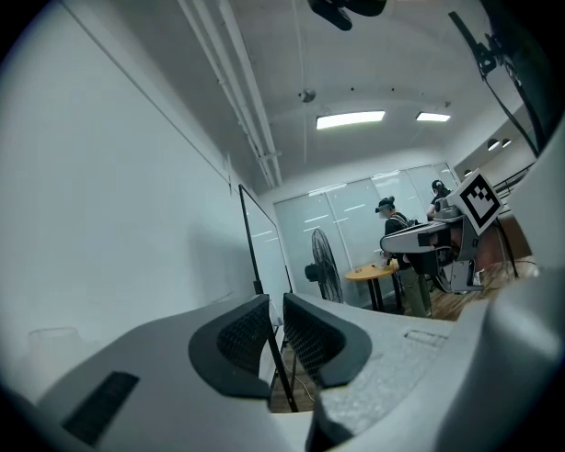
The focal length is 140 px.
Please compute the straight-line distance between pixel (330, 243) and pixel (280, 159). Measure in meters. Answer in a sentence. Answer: distance from pixel (330, 243) to pixel (280, 159) is roughly 2.17 meters
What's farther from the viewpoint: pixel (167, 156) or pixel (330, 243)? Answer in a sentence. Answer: Seen from the camera, of pixel (167, 156) and pixel (330, 243) the further one is pixel (330, 243).
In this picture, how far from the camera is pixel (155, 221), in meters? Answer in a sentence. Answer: Pixel (155, 221) sits 0.47 meters from the camera.
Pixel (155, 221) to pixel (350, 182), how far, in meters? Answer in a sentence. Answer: Measured point to point, pixel (155, 221) and pixel (350, 182) are 3.20 meters apart.
